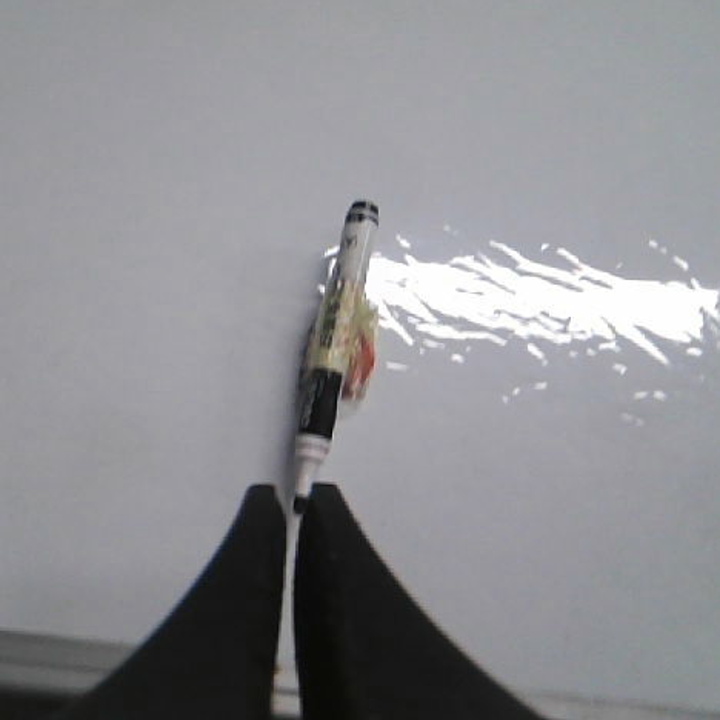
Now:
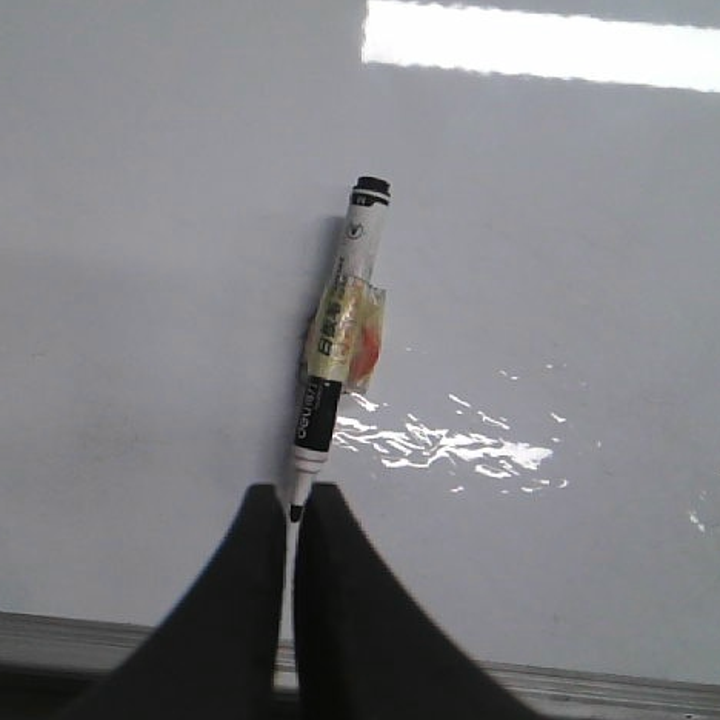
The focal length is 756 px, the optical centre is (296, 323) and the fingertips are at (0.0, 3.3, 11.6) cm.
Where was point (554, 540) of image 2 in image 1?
[555, 550]
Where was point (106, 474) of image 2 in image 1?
[109, 480]
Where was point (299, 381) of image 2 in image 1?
[300, 387]
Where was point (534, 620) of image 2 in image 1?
[542, 637]
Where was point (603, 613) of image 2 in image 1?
[613, 629]
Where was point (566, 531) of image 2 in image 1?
[567, 541]
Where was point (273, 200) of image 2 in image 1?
[275, 236]
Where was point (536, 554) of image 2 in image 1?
[538, 565]
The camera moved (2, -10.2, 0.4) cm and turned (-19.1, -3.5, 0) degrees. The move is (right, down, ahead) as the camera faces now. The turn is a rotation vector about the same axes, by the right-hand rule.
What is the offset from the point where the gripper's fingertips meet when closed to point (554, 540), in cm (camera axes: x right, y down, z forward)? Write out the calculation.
In image 1: (555, 550)
Lens distortion: small
Without the rotation = (555, 550) rotated by (19.1, 3.5, 0) degrees = (596, 294)
Parallax in y = 294 - 540 = -246 px
Pixels from centre = 294 - 323 = -29 px
Depth = (focal length × move down - pixels from centre × move ahead) / parallax = (756 × (-10.2) - (-29) × 0.4) / (-246) = (-7711.2 - (-11.6)) / (-246) = -7699.6 / (-246) = 31.3 cm
Right of the camera = (x - centre x) × depth / focal length = (554 - 296) × 31.3 / 756 = 10.7 cm
Down from the camera = (y - centre y) × depth / focal length = (540 - 323) × 31.3 / 756 = 9.0 cm
Offset = (right, down, depth) - fingertips = (10.7, 9.0, 31.3) - (0.0, 3.3, 11.6) = (10.7, 5.7, 19.7) cm
Between the fingers? no
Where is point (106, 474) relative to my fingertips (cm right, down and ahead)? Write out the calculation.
In image 1: (109, 480)
Lens distortion: small
Without the rotation = (109, 480) rotated by (19.1, 3.5, 0) degrees = (160, 225)
Parallax in y = 225 - 474 = -249 px
Pixels from centre = 225 - 323 = -98 px
Depth = (focal length × move down - pixels from centre × move ahead) / parallax = (756 × (-10.2) - (-98) × 0.4) / (-249) = (-7711.2 - (-39.2)) / (-249) = -7672 / (-249) = 30.8 cm
Right of the camera = (x - centre x) × depth / focal length = (106 - 296) × 30.8 / 756 = -7.7 cm
Down from the camera = (y - centre y) × depth / focal length = (474 - 323) × 30.8 / 756 = 6.2 cm
Offset = (right, down, depth) - fingertips = (-7.7, 6.2, 30.8) - (0.0, 3.3, 11.6) = (-7.7, 2.9, 19.2) cm
Between the fingers? no
